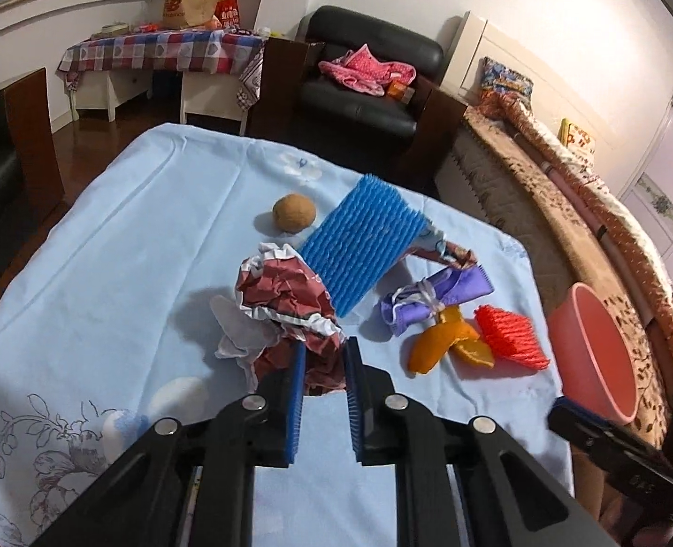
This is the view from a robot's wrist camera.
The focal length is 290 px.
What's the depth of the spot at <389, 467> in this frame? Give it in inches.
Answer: ~5.7in.
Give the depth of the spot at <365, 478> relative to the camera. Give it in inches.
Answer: ~5.4in.
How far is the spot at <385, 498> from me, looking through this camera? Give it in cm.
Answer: ~13.1cm.
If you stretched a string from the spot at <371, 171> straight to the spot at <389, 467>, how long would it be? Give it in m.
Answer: ~1.304m.
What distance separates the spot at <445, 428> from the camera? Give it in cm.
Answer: ~7.2cm.
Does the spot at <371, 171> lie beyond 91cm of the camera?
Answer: Yes.
